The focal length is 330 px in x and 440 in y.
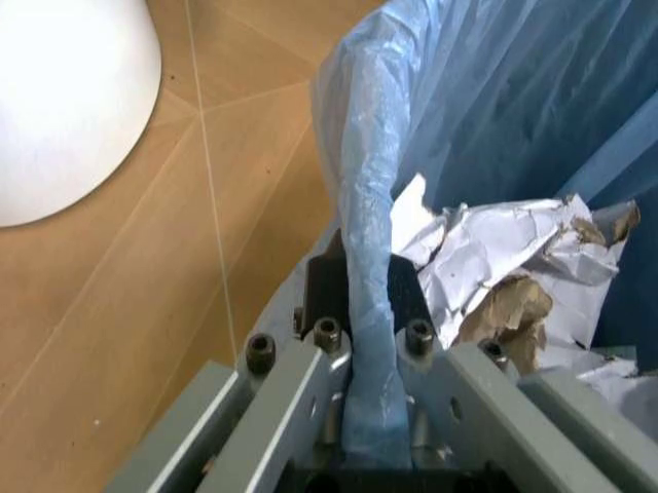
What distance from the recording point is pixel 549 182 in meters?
0.204

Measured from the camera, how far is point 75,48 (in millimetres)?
333

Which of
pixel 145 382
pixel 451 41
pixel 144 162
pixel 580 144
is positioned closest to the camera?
pixel 451 41

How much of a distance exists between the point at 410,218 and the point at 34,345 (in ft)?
1.459

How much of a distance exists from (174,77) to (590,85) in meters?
0.506

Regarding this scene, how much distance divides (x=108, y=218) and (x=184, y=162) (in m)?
0.109

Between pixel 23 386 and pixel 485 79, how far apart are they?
49.7cm

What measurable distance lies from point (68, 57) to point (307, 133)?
0.908 feet

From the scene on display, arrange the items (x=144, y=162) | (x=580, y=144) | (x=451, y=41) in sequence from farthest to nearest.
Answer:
(x=144, y=162) > (x=580, y=144) > (x=451, y=41)

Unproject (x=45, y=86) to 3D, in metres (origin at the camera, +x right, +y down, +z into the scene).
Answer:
(-0.277, -0.120, 0.325)

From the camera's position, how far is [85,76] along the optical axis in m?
0.353

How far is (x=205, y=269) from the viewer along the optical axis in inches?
16.26

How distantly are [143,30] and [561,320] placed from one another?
51.2cm

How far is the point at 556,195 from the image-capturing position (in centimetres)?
20.6

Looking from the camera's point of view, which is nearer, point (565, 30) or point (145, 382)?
point (565, 30)

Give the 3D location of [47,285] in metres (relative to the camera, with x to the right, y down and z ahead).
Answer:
(-0.337, 0.033, 0.398)

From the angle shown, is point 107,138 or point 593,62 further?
point 107,138

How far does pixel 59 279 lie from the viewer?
40.1cm

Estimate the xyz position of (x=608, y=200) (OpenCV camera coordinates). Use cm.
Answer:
(16.3, -2.1, 19.0)

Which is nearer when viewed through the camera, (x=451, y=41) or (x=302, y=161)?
(x=451, y=41)

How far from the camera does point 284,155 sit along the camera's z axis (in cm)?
46.5

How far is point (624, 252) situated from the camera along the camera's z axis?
186 millimetres

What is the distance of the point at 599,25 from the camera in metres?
0.155
